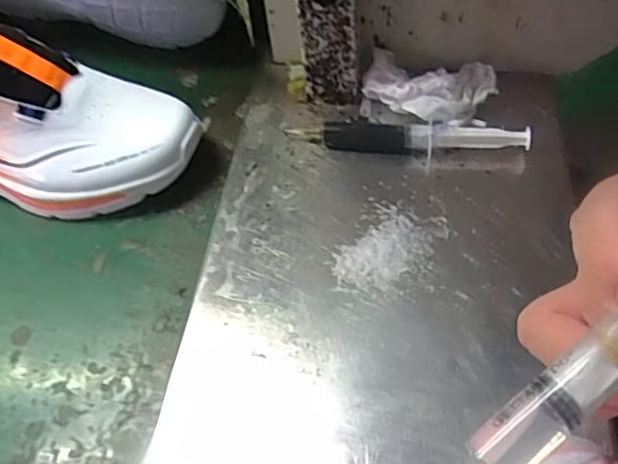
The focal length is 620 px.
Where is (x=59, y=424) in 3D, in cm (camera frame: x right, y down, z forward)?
(-13.6, 10.7, 37.3)

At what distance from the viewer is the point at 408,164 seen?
43.0 cm

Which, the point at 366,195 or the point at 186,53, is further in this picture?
the point at 186,53

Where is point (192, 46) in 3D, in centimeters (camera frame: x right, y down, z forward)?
(-9.7, -16.0, 53.9)

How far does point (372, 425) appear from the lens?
32.3 cm

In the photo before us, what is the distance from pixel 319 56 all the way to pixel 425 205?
0.131 meters

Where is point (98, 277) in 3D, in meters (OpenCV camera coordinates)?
(-0.135, 0.029, 0.429)

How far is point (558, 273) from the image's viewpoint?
1.178 ft

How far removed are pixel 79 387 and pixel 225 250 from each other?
11.3 centimetres

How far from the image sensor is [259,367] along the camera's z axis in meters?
0.350

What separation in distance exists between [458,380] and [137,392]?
0.608 feet

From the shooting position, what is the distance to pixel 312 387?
13.35 inches

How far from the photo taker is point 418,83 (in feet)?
1.404

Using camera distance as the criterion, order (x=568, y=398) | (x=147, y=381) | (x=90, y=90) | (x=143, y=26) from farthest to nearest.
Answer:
(x=143, y=26) → (x=90, y=90) → (x=147, y=381) → (x=568, y=398)

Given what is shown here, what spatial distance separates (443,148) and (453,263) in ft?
0.301

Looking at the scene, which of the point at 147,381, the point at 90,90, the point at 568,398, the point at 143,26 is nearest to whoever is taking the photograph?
the point at 568,398

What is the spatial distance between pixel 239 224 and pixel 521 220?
7.23 inches

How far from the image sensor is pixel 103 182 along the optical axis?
43.4 cm

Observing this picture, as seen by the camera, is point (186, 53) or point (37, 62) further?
point (186, 53)

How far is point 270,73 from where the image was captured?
487mm

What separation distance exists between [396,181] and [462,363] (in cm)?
13.7

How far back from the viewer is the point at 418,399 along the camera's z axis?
330 millimetres

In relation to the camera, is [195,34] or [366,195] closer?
[366,195]
